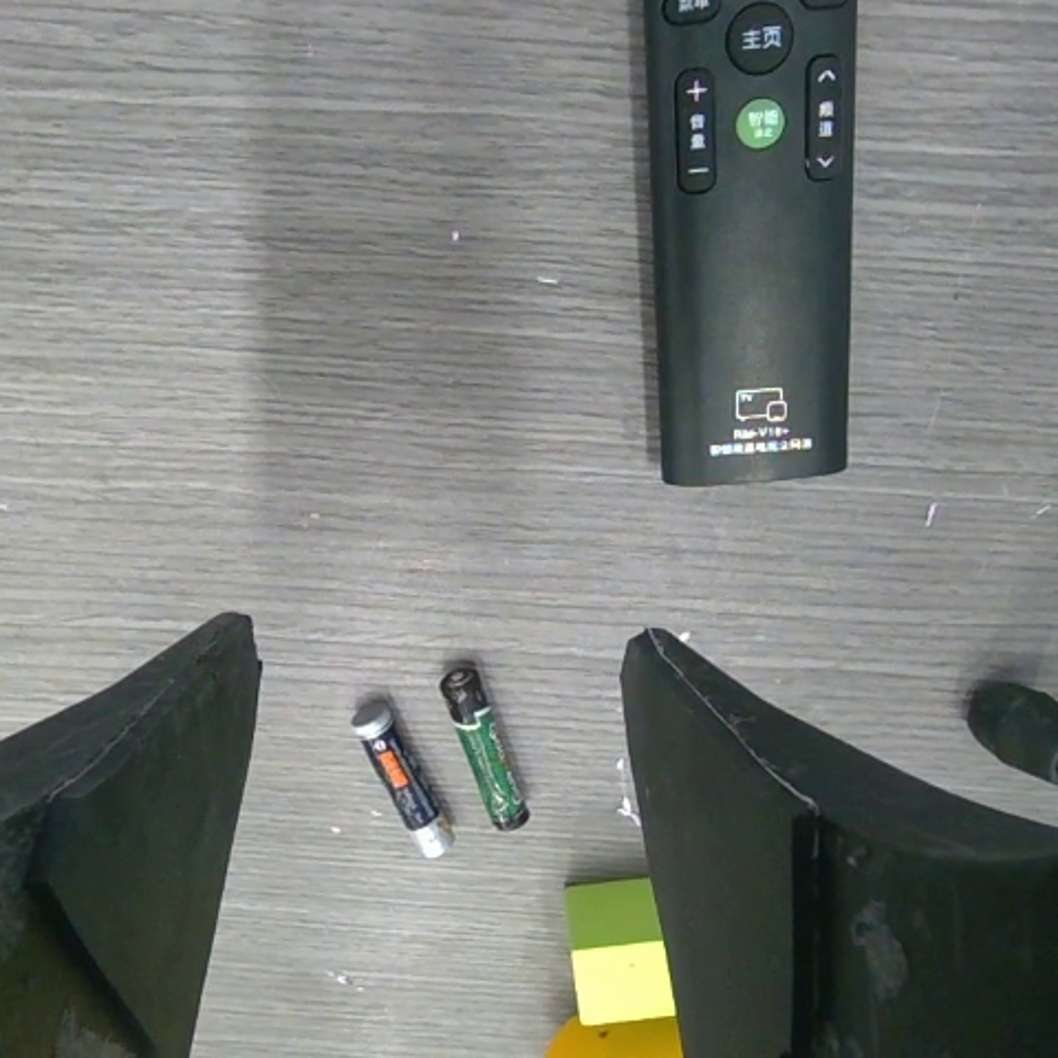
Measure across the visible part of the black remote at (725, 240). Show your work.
True span ≈ 3.8 cm
Endpoints: (653, 243), (849, 236)
Span in pixels = √((849 - 653)² + (243 - 236)²) = 196 px
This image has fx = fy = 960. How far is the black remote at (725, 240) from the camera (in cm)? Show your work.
Depth = focal length × true span / span in pixels = 960 × 3.8 / 196 = 18.6 cm
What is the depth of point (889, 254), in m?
0.202
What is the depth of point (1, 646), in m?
0.237
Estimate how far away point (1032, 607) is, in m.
0.227
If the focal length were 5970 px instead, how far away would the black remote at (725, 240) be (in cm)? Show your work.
Depth = focal length × true span / span in pixels = 5970 × 3.8 / 196 = 115.7 cm
